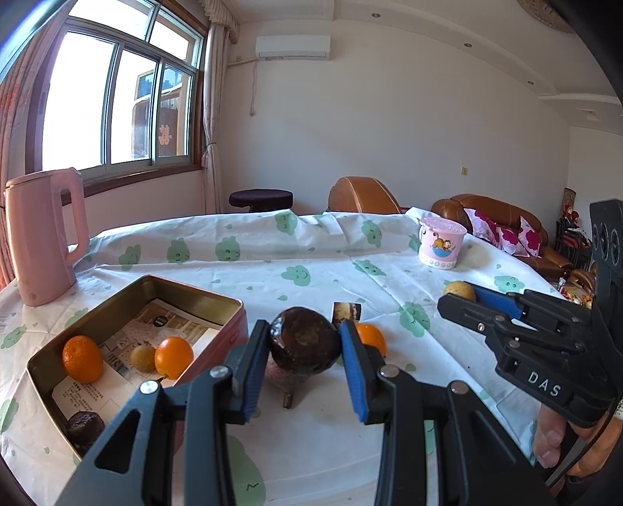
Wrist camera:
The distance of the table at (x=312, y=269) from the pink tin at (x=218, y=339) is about 240 mm.
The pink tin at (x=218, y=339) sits 171 mm from the camera.
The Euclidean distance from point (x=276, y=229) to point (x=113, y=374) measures 358 mm.
